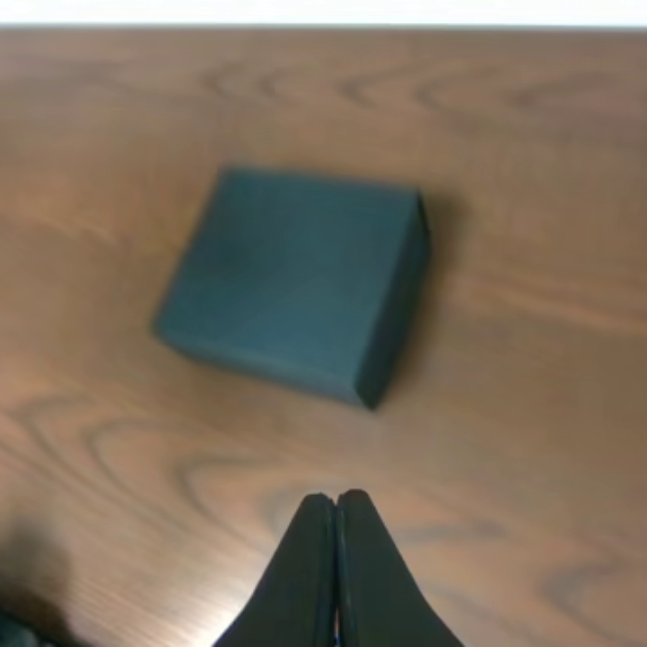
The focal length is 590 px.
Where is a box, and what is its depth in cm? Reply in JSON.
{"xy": [290, 299], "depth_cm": 49.0}
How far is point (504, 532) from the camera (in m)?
0.45
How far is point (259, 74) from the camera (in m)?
0.74
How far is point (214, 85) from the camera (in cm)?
75.4
